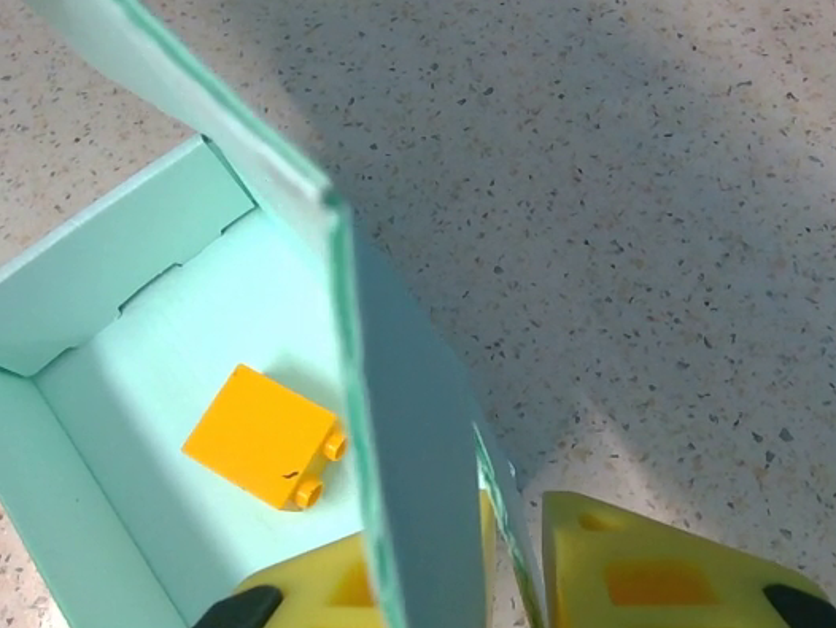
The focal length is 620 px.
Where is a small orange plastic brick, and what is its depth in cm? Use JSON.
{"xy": [261, 434], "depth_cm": 19.0}
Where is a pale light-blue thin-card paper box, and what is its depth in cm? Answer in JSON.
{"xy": [223, 259], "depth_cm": 23.1}
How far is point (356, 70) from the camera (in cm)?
26.4
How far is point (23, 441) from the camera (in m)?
0.189
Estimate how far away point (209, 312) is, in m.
0.224
